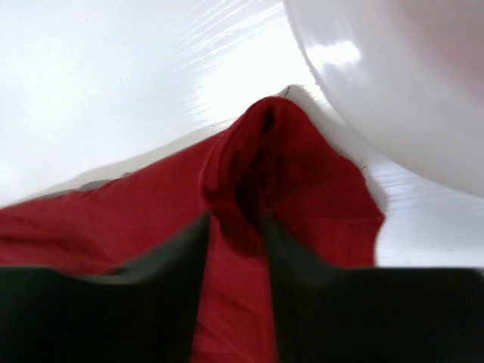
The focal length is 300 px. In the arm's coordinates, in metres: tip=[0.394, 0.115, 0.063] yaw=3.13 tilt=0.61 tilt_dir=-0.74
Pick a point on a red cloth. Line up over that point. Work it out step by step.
Red cloth: pixel (271, 164)
Where the gripper would land: (262, 192)
Offset right in the picture ≈ 0.003 m
Offset up in the picture ≈ 0.016 m
Picture right, in the arm's axes = (cos(yaw), sin(yaw)) = (cos(3.13), sin(3.13)) = (-1.000, 0.012)
Picture up, in the arm's axes = (-sin(yaw), cos(yaw)) = (-0.012, -1.000)
Move = offset right × picture right + offset up × picture up = 0.003 × (-1.000, 0.012) + 0.016 × (-0.012, -1.000) = (-0.003, -0.016) m
Goal = tip + move = (0.394, 0.115) + (-0.003, -0.016) = (0.391, 0.099) m
Length of the move = √((-0.003)² + (-0.016)²) = 0.016 m
Lined up before the move (within 0.02 m)? 0.016 < 0.02, so yes
